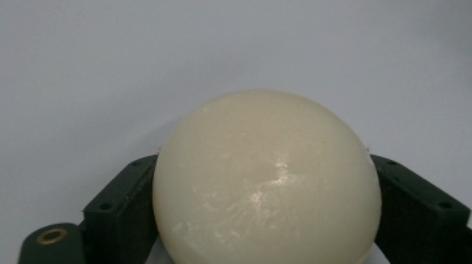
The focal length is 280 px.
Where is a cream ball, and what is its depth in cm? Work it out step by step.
Pixel: (266, 195)
Edges: (154, 200), (380, 200)
Apparent size = 380 - 154 = 226 px
Physical size ~ 5.8 cm
Distance = focal length * physical size / apparent size = 280 * 5.8 / 226 = 7.2 cm
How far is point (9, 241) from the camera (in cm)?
9.7
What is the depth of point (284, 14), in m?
0.166
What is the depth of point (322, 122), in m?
0.078
